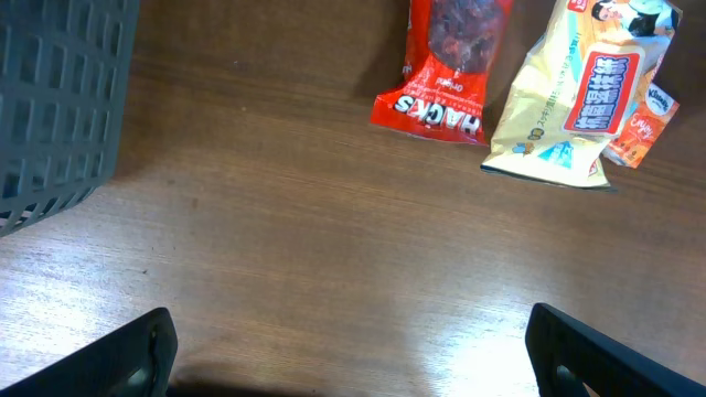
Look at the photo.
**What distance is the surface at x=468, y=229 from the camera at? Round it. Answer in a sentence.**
From the viewpoint of this photo, the surface at x=468, y=229 is 0.39m away.

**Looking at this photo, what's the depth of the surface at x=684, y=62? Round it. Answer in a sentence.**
The surface at x=684, y=62 has a depth from the camera of 0.38m.

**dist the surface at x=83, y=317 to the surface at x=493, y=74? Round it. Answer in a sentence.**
Between the surface at x=83, y=317 and the surface at x=493, y=74, the distance is 0.50m.

